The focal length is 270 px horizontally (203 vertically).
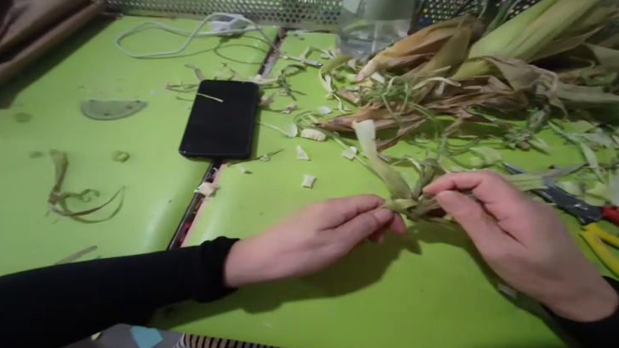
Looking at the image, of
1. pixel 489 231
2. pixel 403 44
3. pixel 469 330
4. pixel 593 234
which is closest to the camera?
pixel 489 231

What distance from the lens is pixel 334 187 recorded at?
290mm

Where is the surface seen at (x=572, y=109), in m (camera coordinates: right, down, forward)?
(0.360, -0.115, 0.369)

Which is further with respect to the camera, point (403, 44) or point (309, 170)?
point (403, 44)

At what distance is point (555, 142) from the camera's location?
1.150 feet

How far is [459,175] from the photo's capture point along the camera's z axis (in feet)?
0.622

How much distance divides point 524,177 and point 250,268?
219 millimetres

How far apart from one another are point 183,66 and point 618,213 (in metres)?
0.596

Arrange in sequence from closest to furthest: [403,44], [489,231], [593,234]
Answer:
[489,231]
[593,234]
[403,44]

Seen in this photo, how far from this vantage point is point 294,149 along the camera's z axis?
12.54 inches

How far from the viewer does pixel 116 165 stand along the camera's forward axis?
299mm

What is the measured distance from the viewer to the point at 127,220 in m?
0.260

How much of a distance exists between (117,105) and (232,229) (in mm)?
283

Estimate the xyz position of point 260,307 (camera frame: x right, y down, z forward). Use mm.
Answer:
(-40, 144, 215)

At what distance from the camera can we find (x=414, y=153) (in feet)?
1.061

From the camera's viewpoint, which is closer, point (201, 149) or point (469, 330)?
point (469, 330)

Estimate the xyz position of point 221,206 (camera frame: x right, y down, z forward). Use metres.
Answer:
(-0.091, 0.045, 0.271)

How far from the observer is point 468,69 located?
0.341m

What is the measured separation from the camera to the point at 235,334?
21.3cm

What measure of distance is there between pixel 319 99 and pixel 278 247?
0.286m

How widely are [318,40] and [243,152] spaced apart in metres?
0.331

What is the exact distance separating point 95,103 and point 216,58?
7.67 inches
